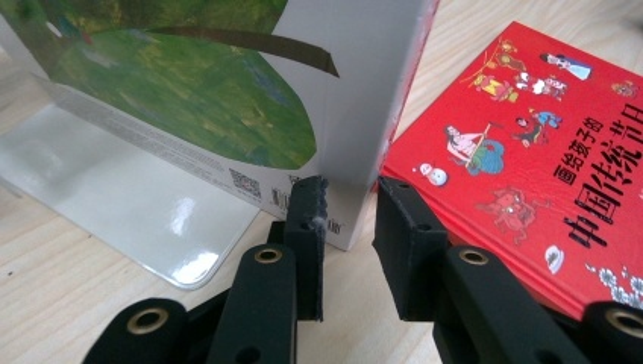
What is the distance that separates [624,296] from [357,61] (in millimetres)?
146

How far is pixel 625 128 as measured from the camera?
177mm

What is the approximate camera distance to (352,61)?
0.201 ft

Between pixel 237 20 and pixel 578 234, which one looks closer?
pixel 237 20

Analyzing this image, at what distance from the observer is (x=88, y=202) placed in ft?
0.49

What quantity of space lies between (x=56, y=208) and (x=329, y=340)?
0.440 ft

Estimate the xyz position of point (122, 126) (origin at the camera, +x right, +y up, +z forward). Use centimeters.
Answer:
(-9.6, 2.7, 15.7)

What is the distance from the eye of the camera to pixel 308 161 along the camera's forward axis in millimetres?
90

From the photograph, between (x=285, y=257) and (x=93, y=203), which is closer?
(x=285, y=257)

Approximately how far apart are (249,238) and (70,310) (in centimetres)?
7.2

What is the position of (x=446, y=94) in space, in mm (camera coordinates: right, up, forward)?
(71, 50, 186)

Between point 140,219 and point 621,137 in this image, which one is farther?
point 621,137

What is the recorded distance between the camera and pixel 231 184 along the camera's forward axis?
5.69 inches

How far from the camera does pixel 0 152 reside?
163 millimetres

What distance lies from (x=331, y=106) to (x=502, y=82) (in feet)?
0.55

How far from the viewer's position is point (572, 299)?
12.7 cm

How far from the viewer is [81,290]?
129 mm

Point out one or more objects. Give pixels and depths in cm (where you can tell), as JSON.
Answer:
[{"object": "clear rack", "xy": [128, 197]}, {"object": "thin picture book", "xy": [228, 97], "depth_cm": 8.6}, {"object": "red book", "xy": [523, 137], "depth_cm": 17.0}]
